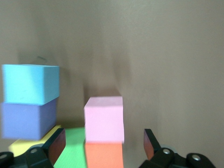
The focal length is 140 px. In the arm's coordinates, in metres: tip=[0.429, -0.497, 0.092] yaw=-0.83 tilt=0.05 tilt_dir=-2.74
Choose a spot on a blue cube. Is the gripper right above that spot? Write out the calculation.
Blue cube: at (31, 84)
Spot straight below the gripper: (106, 122)
Error right in the picture ≈ -0.110 m
Error up in the picture ≈ 0.061 m
Picture right, in the arm's axes = (cos(yaw), sin(yaw)) = (cos(-0.83), sin(-0.83)) = (0.675, -0.738)
Picture up, in the arm's axes = (-sin(yaw), cos(yaw)) = (0.738, 0.675)
Move = error right × picture right + error up × picture up = -0.110 × (0.675, -0.738) + 0.061 × (0.738, 0.675) = (-0.029, 0.122) m
Target = tip + move = (0.429, -0.497) + (-0.029, 0.122) = (0.400, -0.375) m
Length of the move = √((-0.029)² + 0.122²) = 0.125 m
Lined up (within 0.02 m)? 0.125 ≥ 0.02, so no
